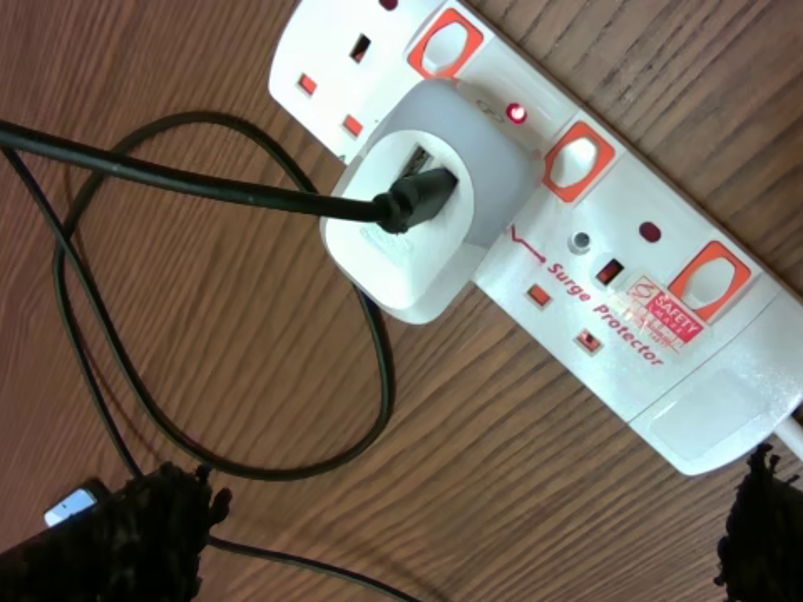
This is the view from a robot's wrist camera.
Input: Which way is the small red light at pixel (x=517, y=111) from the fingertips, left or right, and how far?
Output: 0.5 inches right
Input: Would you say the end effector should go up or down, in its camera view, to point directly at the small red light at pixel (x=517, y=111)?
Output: Up
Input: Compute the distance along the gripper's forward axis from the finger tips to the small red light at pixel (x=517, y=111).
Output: About 4.1 inches
